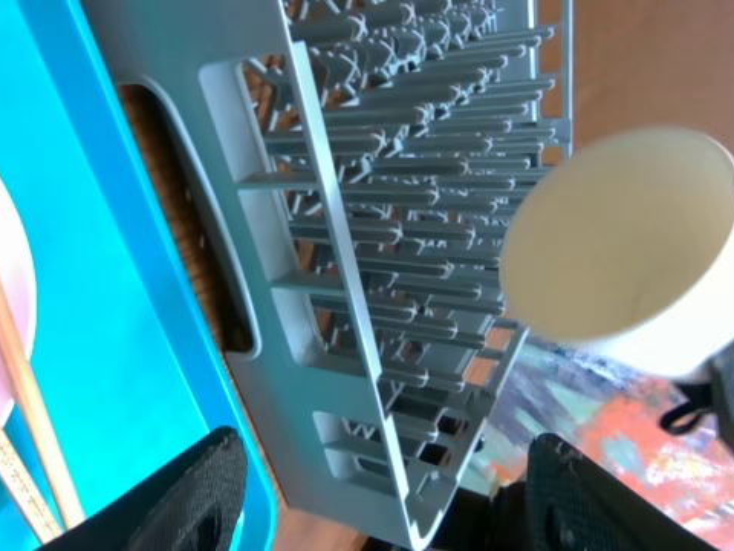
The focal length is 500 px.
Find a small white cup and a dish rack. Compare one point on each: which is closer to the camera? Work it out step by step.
Small white cup: pixel (633, 277), depth ≈ 14.8 cm
Dish rack: pixel (364, 136), depth ≈ 24.9 cm
Compare the depths: 14.8 < 24.9
Answer: small white cup
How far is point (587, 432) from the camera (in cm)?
110.2
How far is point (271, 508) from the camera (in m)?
0.323
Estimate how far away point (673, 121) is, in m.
0.741
